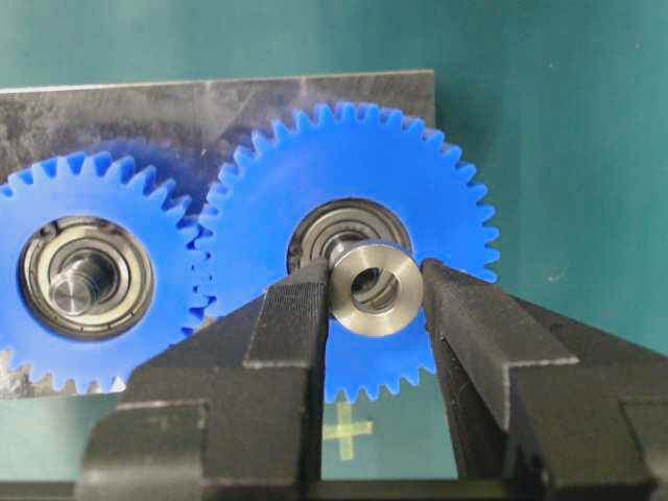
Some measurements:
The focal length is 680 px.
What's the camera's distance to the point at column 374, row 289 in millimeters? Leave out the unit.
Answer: 172
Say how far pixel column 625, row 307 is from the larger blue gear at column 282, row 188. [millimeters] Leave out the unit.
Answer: 161
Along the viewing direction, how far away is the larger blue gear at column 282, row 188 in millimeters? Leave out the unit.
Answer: 175
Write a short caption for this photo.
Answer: A gripper holds a metal ring above two meshing blue gears.
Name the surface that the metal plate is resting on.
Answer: A plain green-teal surface
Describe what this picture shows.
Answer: Dark gripper jaws hold a silver metal ring over the larger of two blue gears, which have metal bearings at their centres and sit on a metal plate on a teal surface with a yellow cross mark.
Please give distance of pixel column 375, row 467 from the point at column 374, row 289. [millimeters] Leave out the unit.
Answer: 127
